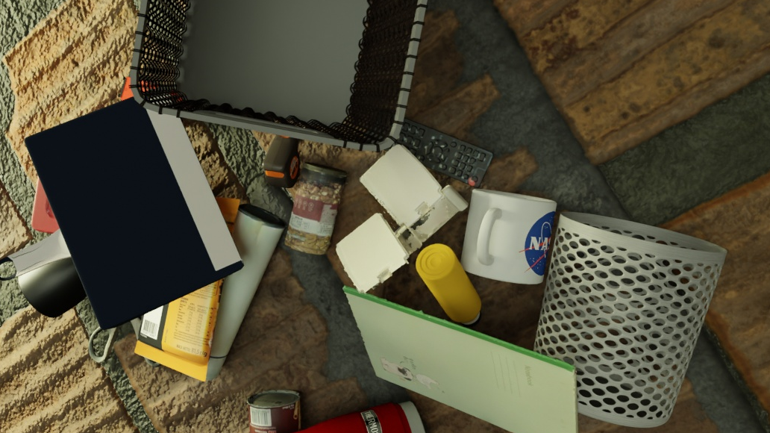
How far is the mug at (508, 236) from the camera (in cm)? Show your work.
Edges: (515, 193), (500, 281)
Real size across the view ≈ 9.8 cm
Size in the image = √((515 - 500)² + (281 - 193)²) = 89 px
Focal length ≈ 680 px
Depth = focal length × real size / size in the image = 680 × 9.8 / 89 = 74.9 cm
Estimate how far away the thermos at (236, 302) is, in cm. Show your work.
Edges: (248, 204), (213, 379)
Real size across the view ≈ 23.1 cm
Size in the image = √((248 - 213)² + (379 - 204)²) = 178 px
Depth = focal length × real size / size in the image = 680 × 23.1 / 178 = 88.2 cm
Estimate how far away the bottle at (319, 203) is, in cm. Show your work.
Edges: (322, 165), (300, 252)
Real size across the view ≈ 11.0 cm
Size in the image = √((322 - 300)² + (252 - 165)²) = 90 px
Depth = focal length × real size / size in the image = 680 × 11.0 / 90 = 83.1 cm
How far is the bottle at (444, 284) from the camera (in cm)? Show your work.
Edges: (425, 246), (474, 322)
Real size across the view ≈ 10.1 cm
Size in the image = √((474 - 425)² + (322 - 246)²) = 90 px
Depth = focal length × real size / size in the image = 680 × 10.1 / 90 = 76.3 cm
